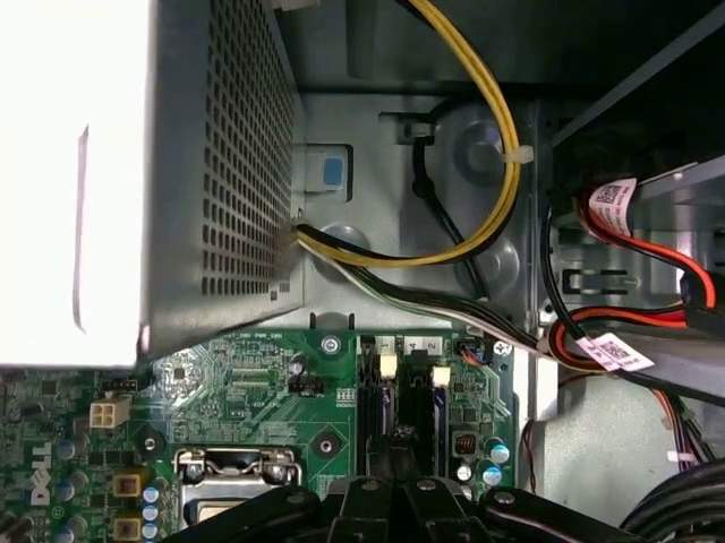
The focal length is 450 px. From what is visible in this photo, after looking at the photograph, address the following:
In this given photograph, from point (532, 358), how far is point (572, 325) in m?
0.070

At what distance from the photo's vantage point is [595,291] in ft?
0.652

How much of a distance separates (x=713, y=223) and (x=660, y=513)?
4.50 inches

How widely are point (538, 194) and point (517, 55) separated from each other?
6.1 centimetres

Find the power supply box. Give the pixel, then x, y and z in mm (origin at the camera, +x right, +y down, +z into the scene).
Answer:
(171,169), at (-25, -14, 58)

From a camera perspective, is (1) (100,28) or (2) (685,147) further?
(2) (685,147)

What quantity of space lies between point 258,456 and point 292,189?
0.370ft

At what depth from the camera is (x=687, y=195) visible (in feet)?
0.427

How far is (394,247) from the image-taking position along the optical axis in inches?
8.07

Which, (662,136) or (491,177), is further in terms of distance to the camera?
(491,177)

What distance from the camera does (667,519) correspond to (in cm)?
14.2

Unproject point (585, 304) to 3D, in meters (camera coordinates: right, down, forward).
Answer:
(0.099, 0.012, 0.198)

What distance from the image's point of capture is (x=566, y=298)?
199 millimetres

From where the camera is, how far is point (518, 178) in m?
0.134

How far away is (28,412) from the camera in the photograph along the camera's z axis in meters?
0.191

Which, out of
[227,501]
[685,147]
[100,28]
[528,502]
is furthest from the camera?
[227,501]

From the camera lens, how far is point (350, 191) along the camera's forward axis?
0.206 m

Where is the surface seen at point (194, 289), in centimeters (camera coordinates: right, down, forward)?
(-2.5, 0.2, 6.7)
